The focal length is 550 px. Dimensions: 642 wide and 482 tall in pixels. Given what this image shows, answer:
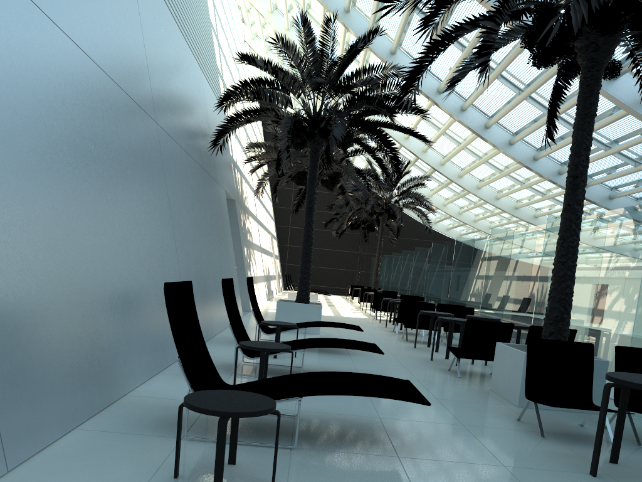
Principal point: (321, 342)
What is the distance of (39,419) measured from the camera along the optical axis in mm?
3600

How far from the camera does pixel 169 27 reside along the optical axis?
31.2ft

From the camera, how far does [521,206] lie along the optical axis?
23359mm

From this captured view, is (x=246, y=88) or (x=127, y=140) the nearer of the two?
(x=127, y=140)

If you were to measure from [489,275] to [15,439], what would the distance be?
1039cm

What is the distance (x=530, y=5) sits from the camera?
6114mm

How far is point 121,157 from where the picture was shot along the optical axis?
6001 millimetres

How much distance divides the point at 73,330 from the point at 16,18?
2.30 m

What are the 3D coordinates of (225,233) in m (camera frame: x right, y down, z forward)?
(-2.28, -2.60, 13.06)

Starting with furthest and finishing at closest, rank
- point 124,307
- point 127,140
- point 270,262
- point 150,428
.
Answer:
point 270,262 → point 127,140 → point 124,307 → point 150,428

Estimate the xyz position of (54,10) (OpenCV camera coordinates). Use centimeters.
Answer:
(-228, -284, 467)

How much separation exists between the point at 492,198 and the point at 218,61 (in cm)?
1334

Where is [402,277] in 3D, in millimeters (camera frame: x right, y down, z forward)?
(3466, -2756, 23158)

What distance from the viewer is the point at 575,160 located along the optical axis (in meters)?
6.61

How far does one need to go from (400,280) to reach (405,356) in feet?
45.3

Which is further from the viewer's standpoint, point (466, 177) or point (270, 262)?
point (270, 262)

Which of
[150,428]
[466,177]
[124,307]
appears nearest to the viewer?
[150,428]

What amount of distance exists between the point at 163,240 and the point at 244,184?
12416 mm

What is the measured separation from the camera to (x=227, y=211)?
1386cm

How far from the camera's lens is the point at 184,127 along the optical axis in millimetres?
9669

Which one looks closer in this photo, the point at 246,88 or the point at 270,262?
the point at 246,88

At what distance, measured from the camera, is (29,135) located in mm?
3959

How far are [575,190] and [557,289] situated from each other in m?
1.20
